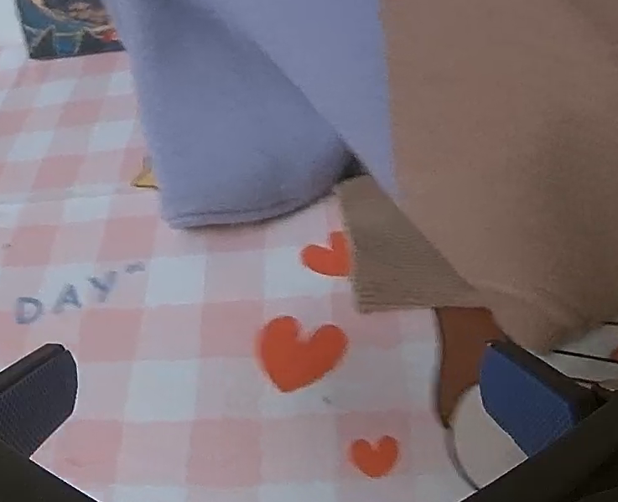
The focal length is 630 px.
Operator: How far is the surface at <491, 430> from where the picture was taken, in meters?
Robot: About 0.206 meters
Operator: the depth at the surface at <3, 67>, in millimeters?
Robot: About 401 millimeters
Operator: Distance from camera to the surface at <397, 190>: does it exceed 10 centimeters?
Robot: Yes
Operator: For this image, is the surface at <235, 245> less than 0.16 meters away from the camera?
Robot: No
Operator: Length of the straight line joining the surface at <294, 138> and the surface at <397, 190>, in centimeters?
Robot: About 6.0 centimeters
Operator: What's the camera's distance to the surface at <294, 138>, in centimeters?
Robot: About 26.1 centimeters
